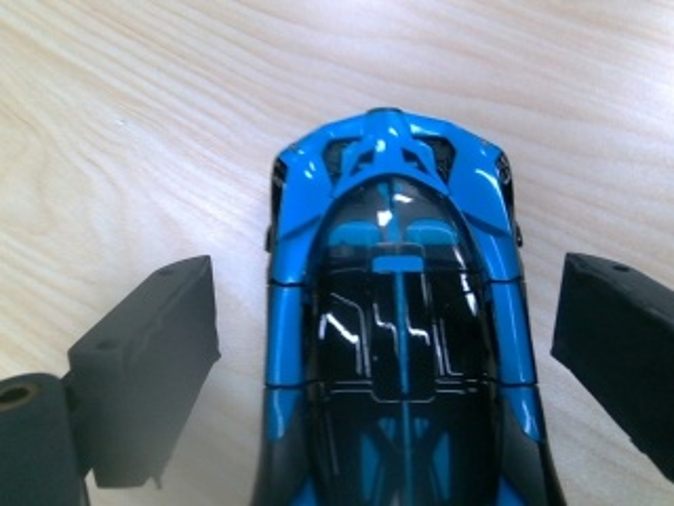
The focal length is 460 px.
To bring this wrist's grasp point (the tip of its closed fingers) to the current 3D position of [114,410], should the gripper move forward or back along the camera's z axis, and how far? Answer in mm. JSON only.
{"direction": "back", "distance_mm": 48}

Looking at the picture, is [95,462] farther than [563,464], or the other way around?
[563,464]

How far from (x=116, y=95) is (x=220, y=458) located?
0.14 metres

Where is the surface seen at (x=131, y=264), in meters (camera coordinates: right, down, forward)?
(-0.066, 0.004, 0.147)

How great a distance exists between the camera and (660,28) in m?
0.17

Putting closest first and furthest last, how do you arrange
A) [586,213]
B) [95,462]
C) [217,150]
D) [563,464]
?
[95,462] → [563,464] → [586,213] → [217,150]

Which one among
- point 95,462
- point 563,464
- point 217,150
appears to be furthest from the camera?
point 217,150

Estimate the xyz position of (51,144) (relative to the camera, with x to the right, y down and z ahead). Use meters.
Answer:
(-0.105, -0.040, 0.170)

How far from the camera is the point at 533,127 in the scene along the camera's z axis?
0.16 meters

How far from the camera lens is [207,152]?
16.3 centimetres

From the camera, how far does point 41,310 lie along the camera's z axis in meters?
0.14

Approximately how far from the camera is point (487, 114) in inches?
6.35

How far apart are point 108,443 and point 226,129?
12.5cm

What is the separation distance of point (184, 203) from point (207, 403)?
6.7 centimetres

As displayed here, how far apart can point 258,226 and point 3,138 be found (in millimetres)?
108

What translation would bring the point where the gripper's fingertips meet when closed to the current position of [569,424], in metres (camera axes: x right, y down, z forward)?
(0.051, 0.039, 0.007)

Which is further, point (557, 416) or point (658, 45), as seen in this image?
point (658, 45)

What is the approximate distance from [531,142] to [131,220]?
5.44 inches

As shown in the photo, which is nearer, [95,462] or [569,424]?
[95,462]

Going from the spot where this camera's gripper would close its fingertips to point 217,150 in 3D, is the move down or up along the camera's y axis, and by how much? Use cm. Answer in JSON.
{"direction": "up", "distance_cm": 4.3}

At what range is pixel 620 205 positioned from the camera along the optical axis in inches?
5.65

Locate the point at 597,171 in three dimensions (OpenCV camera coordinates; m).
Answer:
(0.086, -0.027, 0.149)

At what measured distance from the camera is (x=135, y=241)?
15.0 cm

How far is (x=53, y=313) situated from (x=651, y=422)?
15.5 centimetres

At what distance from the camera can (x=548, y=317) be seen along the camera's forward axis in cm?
13.1

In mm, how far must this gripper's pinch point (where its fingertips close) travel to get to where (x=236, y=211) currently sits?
63

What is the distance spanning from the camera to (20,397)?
0.06 meters
